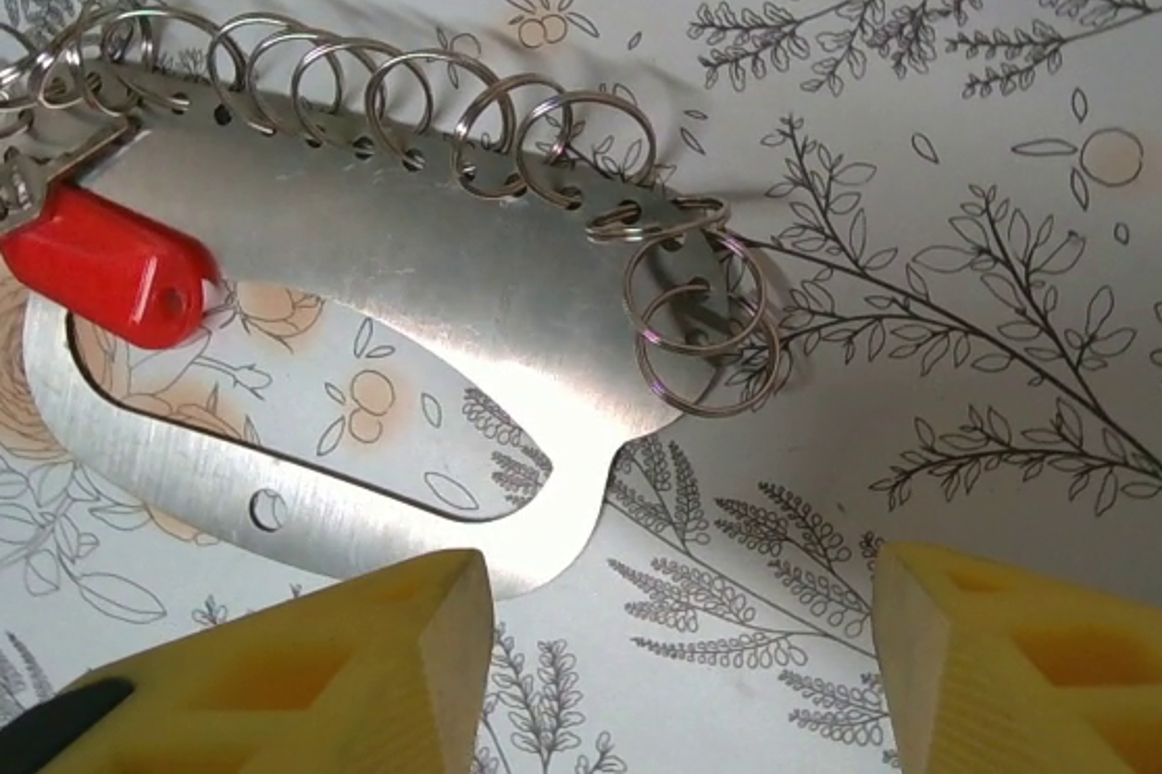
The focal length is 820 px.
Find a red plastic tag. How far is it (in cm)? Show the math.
Position in the image: (98, 259)
Edges: (81, 317), (137, 214)
Size in the image = sqrt((137 - 81)^2 + (317 - 214)^2) = 117 px
Actual size ≈ 2.2 cm
Distance = focal length * actual size / size in the image = 820 * 2.2 / 117 = 15.4 cm
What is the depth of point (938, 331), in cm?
12.9
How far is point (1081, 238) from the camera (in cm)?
12.5
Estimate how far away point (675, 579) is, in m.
0.14
